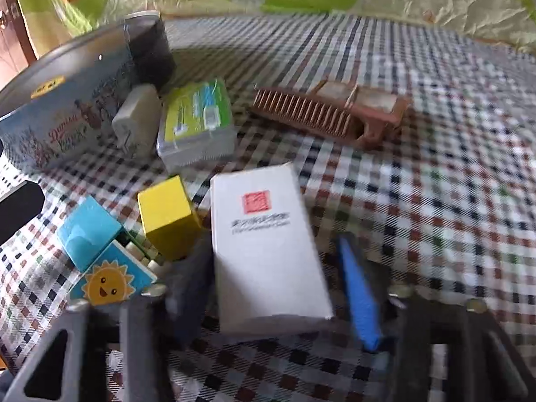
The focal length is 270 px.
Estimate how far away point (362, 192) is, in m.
0.150
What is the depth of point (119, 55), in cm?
19.0
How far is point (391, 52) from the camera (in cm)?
29.3
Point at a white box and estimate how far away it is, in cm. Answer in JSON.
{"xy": [270, 285], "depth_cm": 9.1}
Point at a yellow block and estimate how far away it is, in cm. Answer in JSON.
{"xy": [169, 218], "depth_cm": 11.4}
